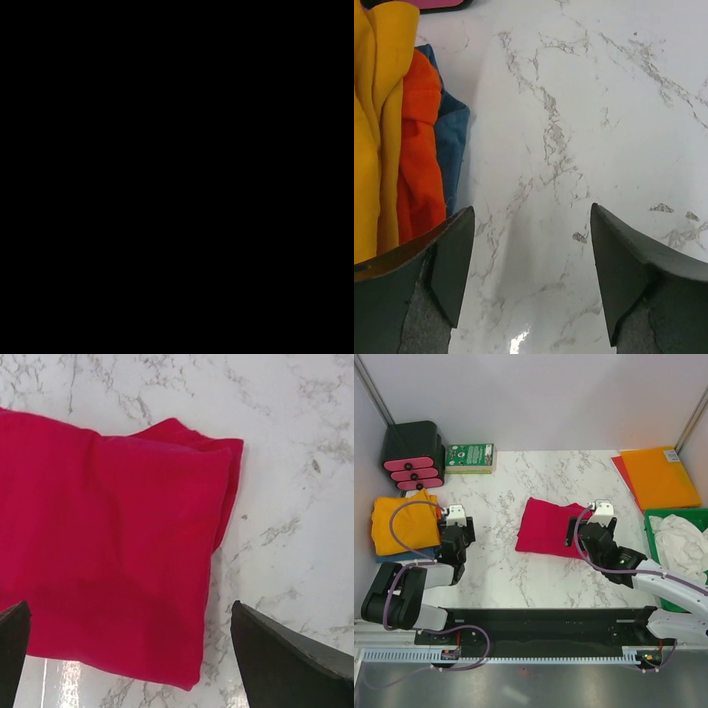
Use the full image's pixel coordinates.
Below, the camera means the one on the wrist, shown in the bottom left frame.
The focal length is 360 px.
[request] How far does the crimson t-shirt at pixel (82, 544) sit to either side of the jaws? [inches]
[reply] Left: 1.6 in
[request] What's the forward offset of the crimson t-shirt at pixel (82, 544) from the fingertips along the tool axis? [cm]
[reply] Approx. 12.5 cm
